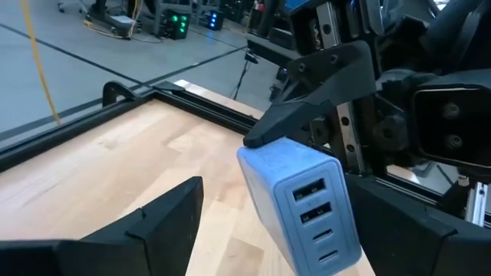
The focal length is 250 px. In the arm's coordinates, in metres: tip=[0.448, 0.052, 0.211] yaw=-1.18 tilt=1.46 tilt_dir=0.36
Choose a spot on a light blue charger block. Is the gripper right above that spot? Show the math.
Light blue charger block: pixel (303, 203)
Going straight down, the gripper lands at: (270, 183)
Gap right in the picture ≈ 0.006 m
Gap up in the picture ≈ -0.023 m
Picture right, in the arm's axes = (cos(yaw), sin(yaw)) = (cos(-1.18), sin(-1.18)) = (0.381, -0.925)
Picture up, in the arm's axes = (-sin(yaw), cos(yaw)) = (0.925, 0.381)
Move = gap right × picture right + gap up × picture up = 0.006 × (0.381, -0.925) + (-0.023) × (0.925, 0.381) = (-0.019, -0.014) m
Goal = tip + move = (0.448, 0.052) + (-0.019, -0.014) = (0.429, 0.038) m
Length of the move = √((-0.019)² + (-0.014)²) = 0.024 m
Lined up (within 0.02 m)? 0.024 ≥ 0.02, so no
